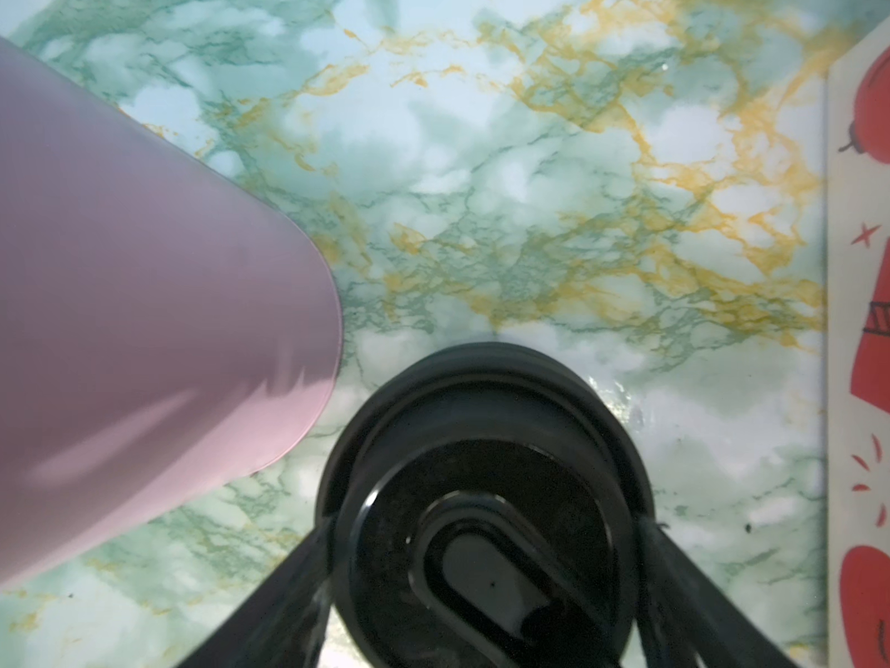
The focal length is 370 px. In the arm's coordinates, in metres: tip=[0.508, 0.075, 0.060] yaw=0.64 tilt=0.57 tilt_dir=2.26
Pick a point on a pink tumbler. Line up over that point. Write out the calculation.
Pink tumbler: pixel (130, 307)
Going straight down, the gripper lands at: (474, 539)
Error right in the picture ~ -0.054 m
Error up in the picture ~ 0.049 m
Picture right, in the arm's axes = (cos(yaw), sin(yaw)) = (cos(0.64), sin(0.64)) = (0.802, 0.597)
Picture up, in the arm's axes = (-sin(yaw), cos(yaw)) = (-0.597, 0.802)
Move = error right * picture right + error up * picture up = -0.054 * (0.802, 0.597) + 0.049 * (-0.597, 0.802) = (-0.073, 0.007) m
New position = tip + move = (0.508, 0.075) + (-0.073, 0.007) = (0.435, 0.082) m
Distance to move = sqrt((-0.073)**2 + 0.007**2) = 0.073 m
Lined up already (within 0.02 m)? 0.073 >= 0.02, so no
